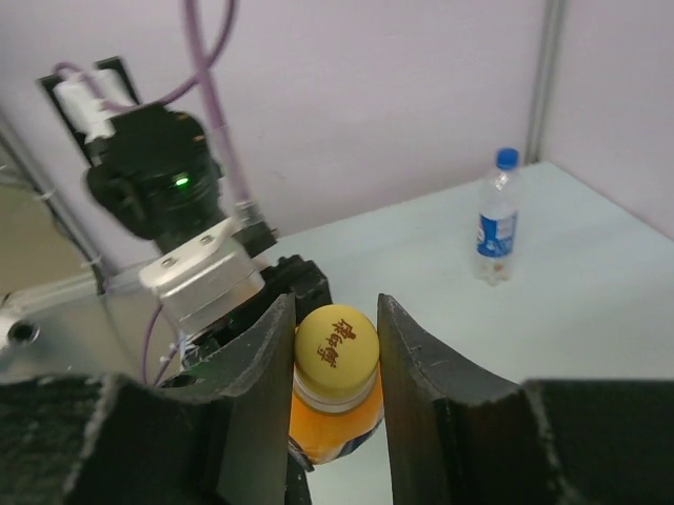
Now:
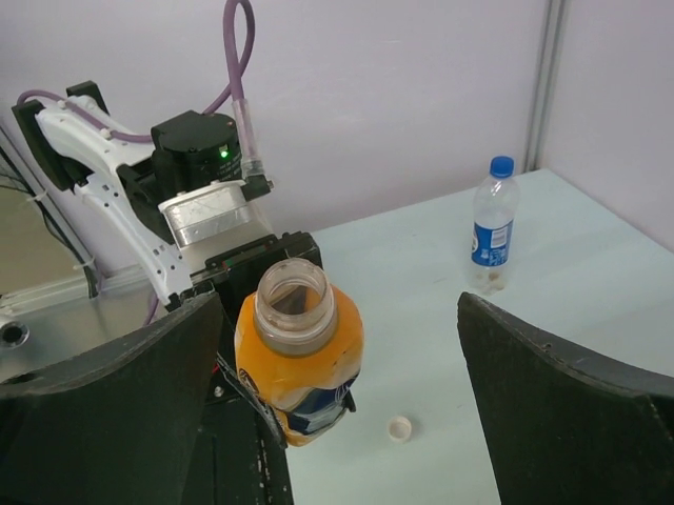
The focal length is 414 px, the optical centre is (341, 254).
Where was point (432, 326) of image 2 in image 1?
[439, 318]
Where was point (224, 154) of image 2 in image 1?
moved
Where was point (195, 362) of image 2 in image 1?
on the gripper
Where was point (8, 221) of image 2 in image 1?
[16, 220]
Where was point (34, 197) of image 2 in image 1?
[41, 196]
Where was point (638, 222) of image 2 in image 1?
[641, 212]
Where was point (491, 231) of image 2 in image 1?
[496, 223]
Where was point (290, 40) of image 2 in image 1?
[293, 35]
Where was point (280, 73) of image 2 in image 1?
[284, 68]
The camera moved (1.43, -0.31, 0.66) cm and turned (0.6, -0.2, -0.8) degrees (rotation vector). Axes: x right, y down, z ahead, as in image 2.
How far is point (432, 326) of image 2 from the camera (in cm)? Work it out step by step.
Same point in image 1: (439, 318)
Lens distortion: small
With the camera's turn undone = (439, 318) rotated by (-0.6, 0.2, 0.8) degrees = (440, 324)
Shift in x = 440 - 432 = 8 px, too small to triangulate
Depth: about 65.6 cm
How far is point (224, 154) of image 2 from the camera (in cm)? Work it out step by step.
Same point in image 1: it moved, so can't triangulate
Depth: about 29.0 cm
